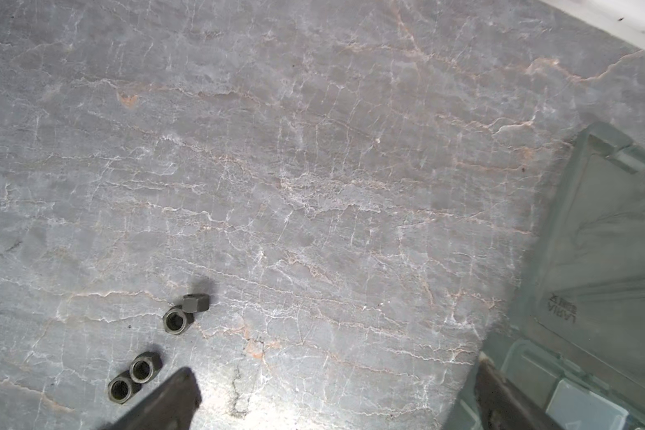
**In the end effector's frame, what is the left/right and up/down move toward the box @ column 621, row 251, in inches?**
10.3 in right, then 1.8 in down

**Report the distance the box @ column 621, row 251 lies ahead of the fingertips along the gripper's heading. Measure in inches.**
about 6.3 in

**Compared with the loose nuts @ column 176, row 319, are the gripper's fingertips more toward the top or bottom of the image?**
bottom

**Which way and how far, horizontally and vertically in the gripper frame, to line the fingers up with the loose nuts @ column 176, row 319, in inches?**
5.6 in left, then 3.7 in down

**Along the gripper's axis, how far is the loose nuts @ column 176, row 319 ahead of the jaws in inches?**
about 5.0 in

